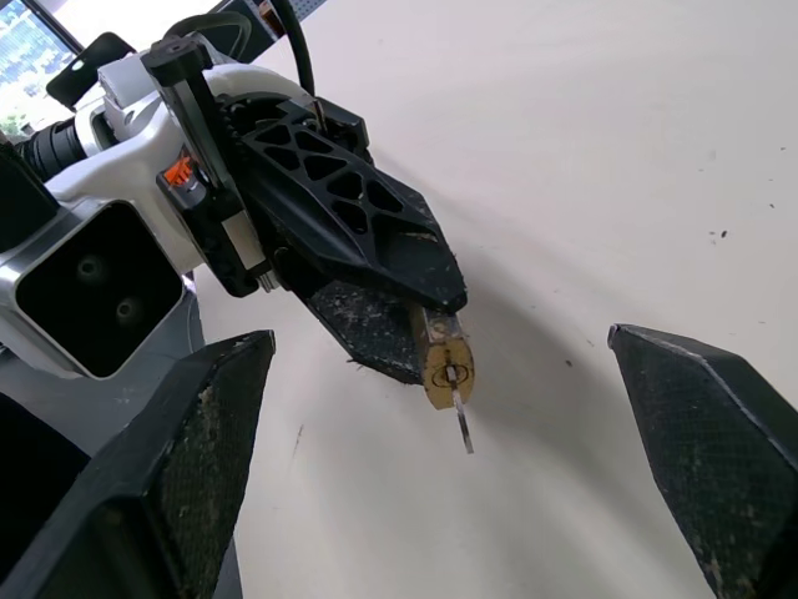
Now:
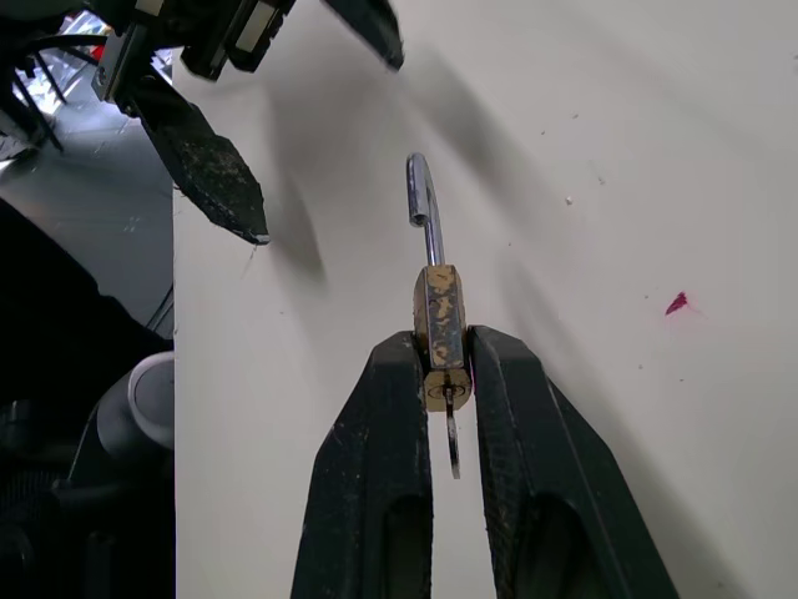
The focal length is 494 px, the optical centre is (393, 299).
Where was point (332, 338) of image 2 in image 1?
[401, 512]
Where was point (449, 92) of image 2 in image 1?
hidden
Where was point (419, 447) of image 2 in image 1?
on the gripper
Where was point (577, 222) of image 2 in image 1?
[593, 381]
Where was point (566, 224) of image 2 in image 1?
[584, 383]
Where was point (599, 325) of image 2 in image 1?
[634, 470]
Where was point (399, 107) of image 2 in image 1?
hidden
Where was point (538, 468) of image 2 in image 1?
on the gripper
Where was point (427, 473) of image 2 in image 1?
on the gripper
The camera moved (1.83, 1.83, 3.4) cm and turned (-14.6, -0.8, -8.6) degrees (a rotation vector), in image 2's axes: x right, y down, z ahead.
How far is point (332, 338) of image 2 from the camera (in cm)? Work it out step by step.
Match in image 1: (401, 512)
Lens distortion: small
Without the rotation = (401, 512) rotated by (14.6, 0.8, 8.6) degrees = (386, 375)
Shift in x = 386 - 332 = 54 px
Pixels from centre = 386 - 393 = -7 px
Depth = (focal length * move right - pixels from centre * move ahead) / shift = (494 * 1.83 - (-7) * 3.4) / 54 = (904.02 - (-23.8)) / 54 = 927.82 / 54 = 17.2 cm
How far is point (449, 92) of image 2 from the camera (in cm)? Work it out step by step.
Match in image 1: hidden, so can't triangulate
Depth: about 19.7 cm
